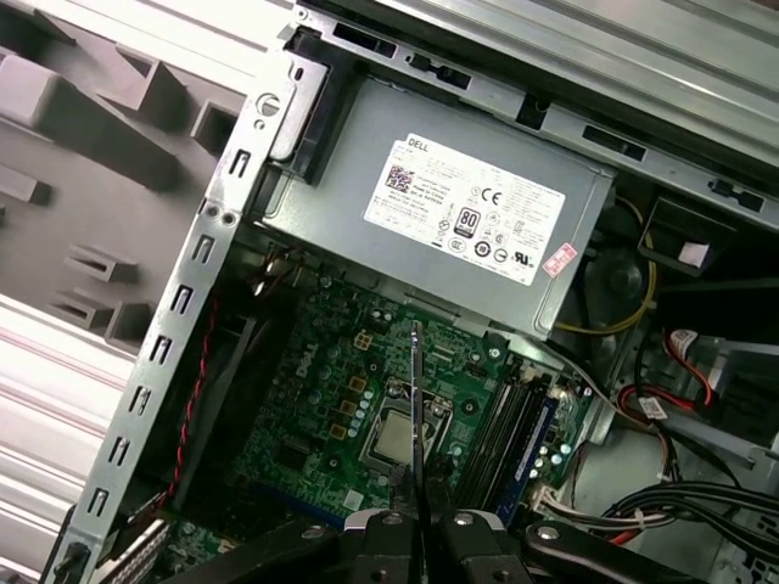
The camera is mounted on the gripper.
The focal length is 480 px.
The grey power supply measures 0.08 metres across.
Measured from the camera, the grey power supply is 0.21 metres away.
